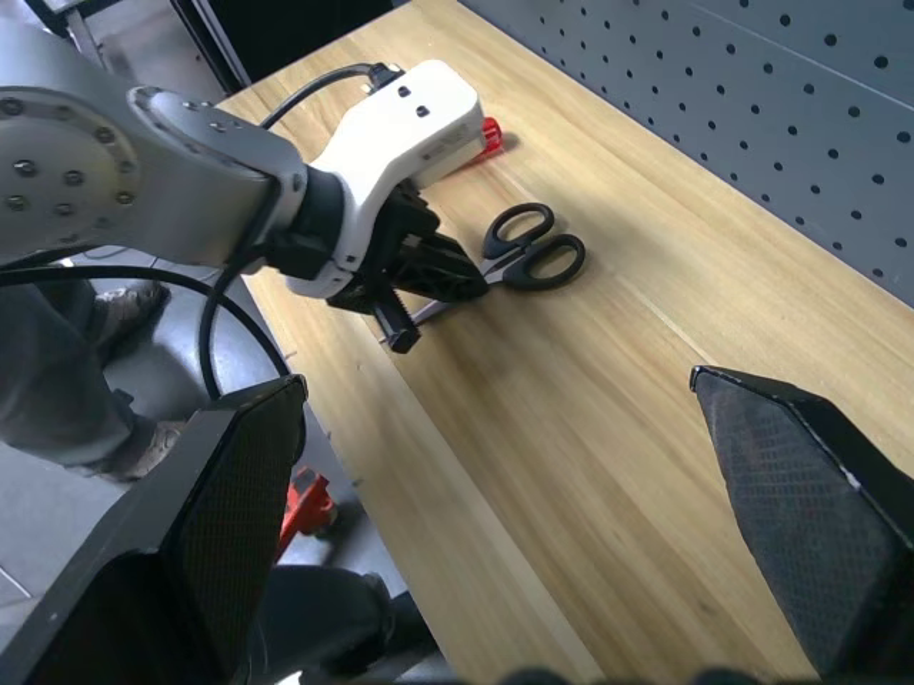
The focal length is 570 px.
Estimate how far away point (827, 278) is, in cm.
30.2
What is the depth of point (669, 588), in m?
0.24
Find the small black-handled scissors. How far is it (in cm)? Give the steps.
Position in the image: (509, 264)
Opposite edges: (484, 238), (585, 256)
Span in the image = √((585 - 484)² + (256 - 238)²) = 103 px
True span ≈ 6.5 cm
Distance from the camera = focal length · true span / span in the image = 570 · 6.5 / 103 = 36.0 cm
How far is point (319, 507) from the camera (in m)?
0.94
